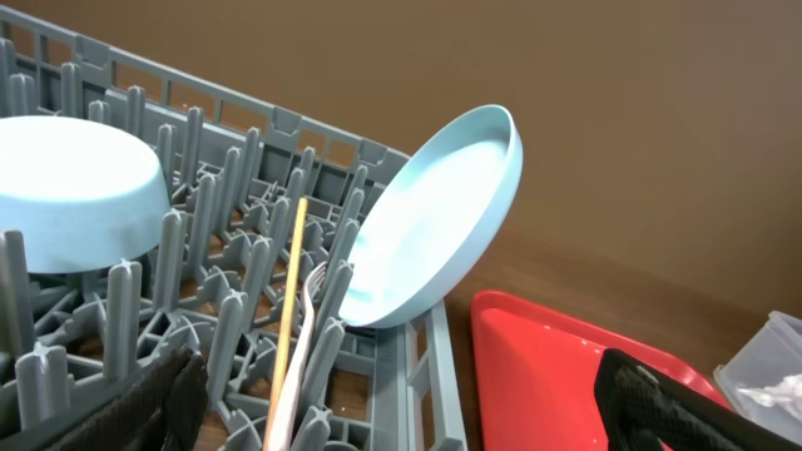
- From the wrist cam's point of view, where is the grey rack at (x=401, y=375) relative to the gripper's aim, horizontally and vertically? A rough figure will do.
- 0 centimeters right and 11 centimeters down
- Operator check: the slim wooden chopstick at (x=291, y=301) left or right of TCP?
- left
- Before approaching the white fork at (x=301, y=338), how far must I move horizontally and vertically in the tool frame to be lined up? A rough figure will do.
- 6 centimeters left and 10 centimeters down
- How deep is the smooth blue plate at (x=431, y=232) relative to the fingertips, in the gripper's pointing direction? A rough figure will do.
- 21 centimeters
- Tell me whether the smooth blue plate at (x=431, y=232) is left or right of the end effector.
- right
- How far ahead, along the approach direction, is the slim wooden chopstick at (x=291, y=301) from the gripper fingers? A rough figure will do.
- 13 centimeters
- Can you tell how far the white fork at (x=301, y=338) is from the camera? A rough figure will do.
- 25 centimeters
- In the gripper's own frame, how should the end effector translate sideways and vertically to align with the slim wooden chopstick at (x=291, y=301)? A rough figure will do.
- 7 centimeters left and 8 centimeters down
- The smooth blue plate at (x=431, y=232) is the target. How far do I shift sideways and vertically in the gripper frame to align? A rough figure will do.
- 2 centimeters right and 7 centimeters down
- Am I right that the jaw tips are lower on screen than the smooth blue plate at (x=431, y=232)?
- yes
